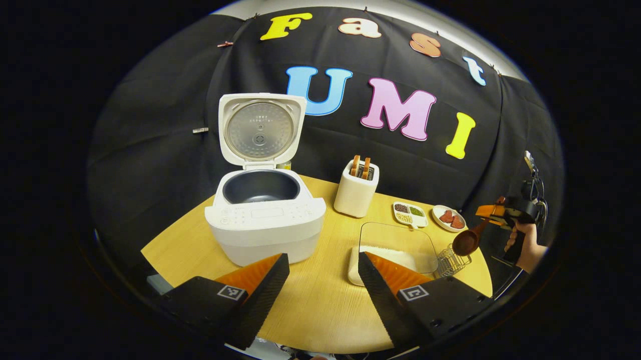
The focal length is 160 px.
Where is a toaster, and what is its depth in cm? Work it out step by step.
Pixel: (355, 189)
Edges: (340, 181), (375, 191)
Apparent span = sqrt((375 - 340)^2 + (191 - 181)^2) = 36 px
Physical span ≈ 12.4 cm
Distance = focal length * physical span / apparent span = 160 * 12.4 / 36 = 55.1 cm
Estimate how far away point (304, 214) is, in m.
0.268
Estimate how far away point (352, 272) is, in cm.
31.3
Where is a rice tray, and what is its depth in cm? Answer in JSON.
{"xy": [395, 240], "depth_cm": 46.9}
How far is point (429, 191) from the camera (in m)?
0.781
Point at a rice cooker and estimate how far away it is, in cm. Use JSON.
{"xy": [263, 220], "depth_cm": 23.6}
